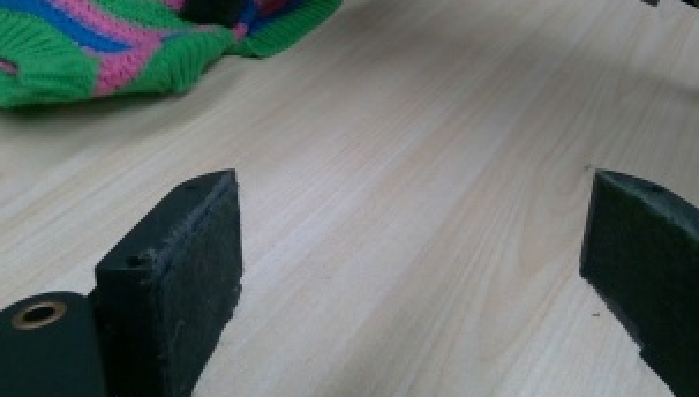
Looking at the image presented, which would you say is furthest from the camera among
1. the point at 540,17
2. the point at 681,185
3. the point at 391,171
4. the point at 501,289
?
the point at 540,17

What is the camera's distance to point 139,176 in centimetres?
18.8

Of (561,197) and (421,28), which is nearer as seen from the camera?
(561,197)

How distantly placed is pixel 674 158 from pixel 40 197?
11.47 inches

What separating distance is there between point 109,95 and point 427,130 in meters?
0.140

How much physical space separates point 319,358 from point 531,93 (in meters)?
0.191

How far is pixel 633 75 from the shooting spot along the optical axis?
30.5 centimetres

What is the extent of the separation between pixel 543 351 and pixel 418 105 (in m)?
0.127

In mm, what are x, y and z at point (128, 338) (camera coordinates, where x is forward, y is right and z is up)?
(67, -29, -18)

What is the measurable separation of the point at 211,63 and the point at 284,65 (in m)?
0.035

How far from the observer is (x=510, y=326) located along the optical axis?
0.579ft

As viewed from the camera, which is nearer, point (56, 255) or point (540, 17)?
point (56, 255)

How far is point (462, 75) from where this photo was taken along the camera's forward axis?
0.269 metres

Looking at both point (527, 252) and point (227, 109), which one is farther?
point (227, 109)

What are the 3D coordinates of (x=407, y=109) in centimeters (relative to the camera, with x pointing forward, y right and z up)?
(24.2, 2.8, 4.4)

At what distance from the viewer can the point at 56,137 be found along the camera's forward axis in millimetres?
192

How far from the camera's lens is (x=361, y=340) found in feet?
0.537

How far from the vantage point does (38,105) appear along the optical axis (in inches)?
7.90

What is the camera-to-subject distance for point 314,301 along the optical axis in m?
0.170

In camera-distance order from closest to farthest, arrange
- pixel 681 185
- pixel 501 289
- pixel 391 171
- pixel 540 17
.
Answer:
pixel 501 289 < pixel 391 171 < pixel 681 185 < pixel 540 17

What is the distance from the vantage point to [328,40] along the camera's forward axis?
26.6 centimetres

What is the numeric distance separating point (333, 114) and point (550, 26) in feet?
0.611

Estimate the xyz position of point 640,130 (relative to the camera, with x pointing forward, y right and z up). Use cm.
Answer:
(26.7, 16.1, 3.8)
